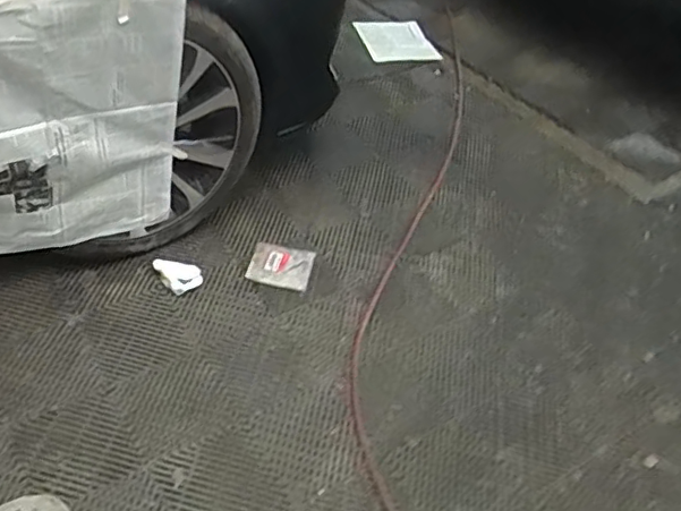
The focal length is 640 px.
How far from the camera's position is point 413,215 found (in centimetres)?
177.7

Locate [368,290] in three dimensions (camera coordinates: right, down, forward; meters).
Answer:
(0.067, 0.086, 1.561)

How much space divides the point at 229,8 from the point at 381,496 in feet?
3.30

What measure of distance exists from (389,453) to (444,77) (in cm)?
151.8

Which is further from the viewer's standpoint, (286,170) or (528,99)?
(528,99)

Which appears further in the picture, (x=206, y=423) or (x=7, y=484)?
(x=206, y=423)

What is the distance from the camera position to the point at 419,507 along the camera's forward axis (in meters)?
1.21

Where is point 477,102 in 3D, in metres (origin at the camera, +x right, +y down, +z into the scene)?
(0.447, -0.504, 2.157)

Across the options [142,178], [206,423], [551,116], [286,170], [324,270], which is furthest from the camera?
[551,116]

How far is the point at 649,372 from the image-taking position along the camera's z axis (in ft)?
4.87

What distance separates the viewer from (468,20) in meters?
2.76

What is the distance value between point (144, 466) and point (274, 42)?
3.088ft

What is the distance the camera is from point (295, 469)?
3.939 feet

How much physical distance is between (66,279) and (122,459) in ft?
1.64

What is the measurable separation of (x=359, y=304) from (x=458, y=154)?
0.76 metres

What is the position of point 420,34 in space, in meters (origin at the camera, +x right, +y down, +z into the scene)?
(0.301, -0.839, 2.468)

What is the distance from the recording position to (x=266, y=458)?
1.21 metres

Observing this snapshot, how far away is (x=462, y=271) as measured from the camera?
5.501 feet

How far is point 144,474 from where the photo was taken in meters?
1.14

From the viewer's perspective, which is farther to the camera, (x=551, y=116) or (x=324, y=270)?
(x=551, y=116)

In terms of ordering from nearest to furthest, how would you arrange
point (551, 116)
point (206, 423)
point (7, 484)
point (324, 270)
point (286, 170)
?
point (7, 484) → point (206, 423) → point (324, 270) → point (286, 170) → point (551, 116)

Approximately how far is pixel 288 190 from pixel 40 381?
820 mm

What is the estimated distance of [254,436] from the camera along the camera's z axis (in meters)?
1.23
